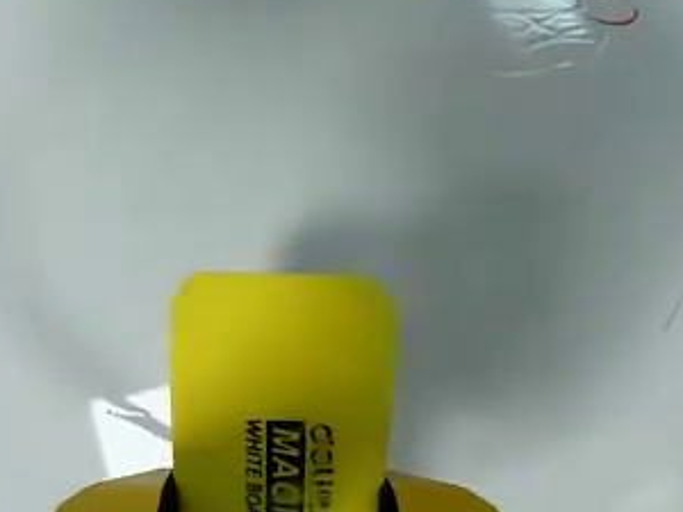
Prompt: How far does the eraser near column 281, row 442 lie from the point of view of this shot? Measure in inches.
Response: 4 inches

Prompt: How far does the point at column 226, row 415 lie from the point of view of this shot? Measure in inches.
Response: 4 inches

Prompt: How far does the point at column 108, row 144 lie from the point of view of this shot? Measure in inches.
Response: 7 inches

